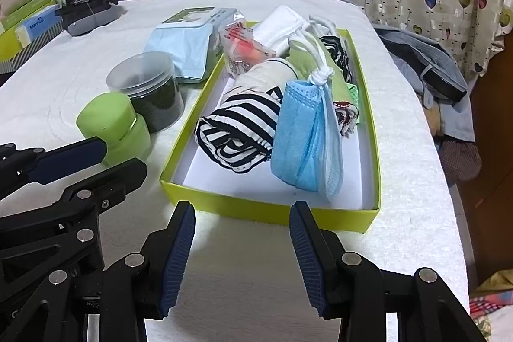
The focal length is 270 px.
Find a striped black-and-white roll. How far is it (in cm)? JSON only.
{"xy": [237, 135], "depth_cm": 19.2}
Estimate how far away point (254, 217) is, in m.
0.18
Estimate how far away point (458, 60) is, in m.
0.71
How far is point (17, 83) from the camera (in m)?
0.40
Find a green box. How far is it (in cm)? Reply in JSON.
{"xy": [336, 219], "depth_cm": 16.0}
